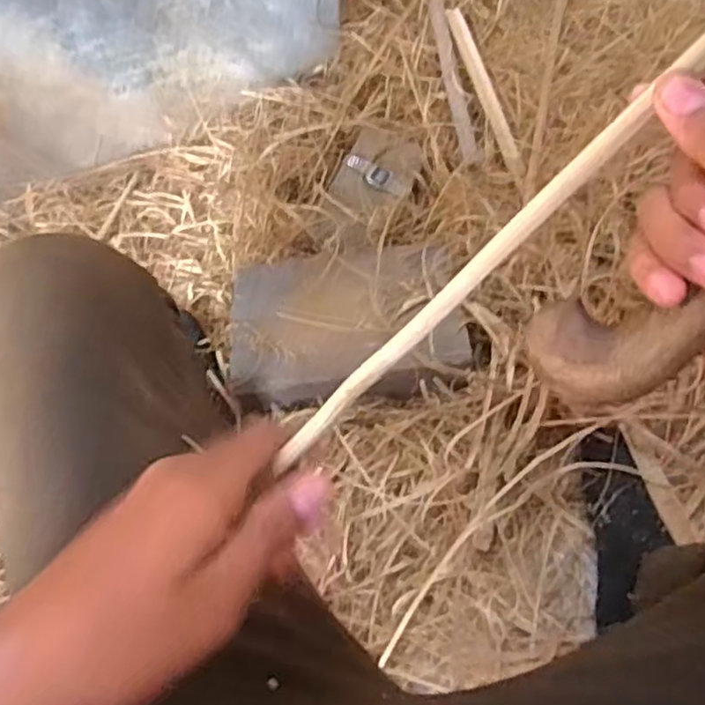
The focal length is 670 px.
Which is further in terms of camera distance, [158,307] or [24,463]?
[158,307]

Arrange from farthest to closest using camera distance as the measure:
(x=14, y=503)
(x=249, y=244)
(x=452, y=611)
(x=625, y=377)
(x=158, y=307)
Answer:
1. (x=249, y=244)
2. (x=452, y=611)
3. (x=158, y=307)
4. (x=14, y=503)
5. (x=625, y=377)

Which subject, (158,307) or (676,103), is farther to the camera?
(158,307)

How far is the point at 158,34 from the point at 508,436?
0.679 meters

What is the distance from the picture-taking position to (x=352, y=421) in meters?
0.802

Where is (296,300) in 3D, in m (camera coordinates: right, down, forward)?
(-0.069, -0.067, 0.815)

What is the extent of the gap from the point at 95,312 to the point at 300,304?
42.0 cm

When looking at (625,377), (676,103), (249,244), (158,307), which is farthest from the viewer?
(249,244)

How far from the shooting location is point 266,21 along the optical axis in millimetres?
893

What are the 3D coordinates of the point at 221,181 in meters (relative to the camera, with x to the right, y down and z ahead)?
(-0.183, -0.240, 0.904)

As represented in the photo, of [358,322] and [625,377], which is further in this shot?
[358,322]

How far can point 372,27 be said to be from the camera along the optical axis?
986mm

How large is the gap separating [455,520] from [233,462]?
1.677 feet

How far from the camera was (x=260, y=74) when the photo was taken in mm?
963

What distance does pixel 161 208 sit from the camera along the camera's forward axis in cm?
96.5

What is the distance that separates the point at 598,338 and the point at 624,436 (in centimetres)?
55.0

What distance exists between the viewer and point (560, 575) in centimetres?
77.4

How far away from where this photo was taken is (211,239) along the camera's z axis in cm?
89.3

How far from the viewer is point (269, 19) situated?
89.2 centimetres

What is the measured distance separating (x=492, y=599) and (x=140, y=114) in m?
0.779

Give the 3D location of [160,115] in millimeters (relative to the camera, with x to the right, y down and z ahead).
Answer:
(-282, -350, 941)

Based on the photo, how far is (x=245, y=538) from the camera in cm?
28.1

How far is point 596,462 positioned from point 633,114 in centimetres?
58.5
